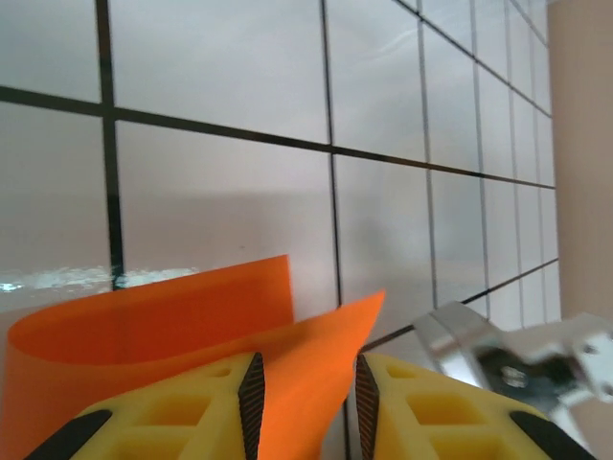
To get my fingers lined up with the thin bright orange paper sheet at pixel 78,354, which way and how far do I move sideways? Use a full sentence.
The lateral offset of the thin bright orange paper sheet at pixel 78,354 from the gripper fingertips is 0.062 metres left.
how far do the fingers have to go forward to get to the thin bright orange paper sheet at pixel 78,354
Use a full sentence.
Measured along the approach axis, the fingertips are short of the thin bright orange paper sheet at pixel 78,354 by 0.007 metres.
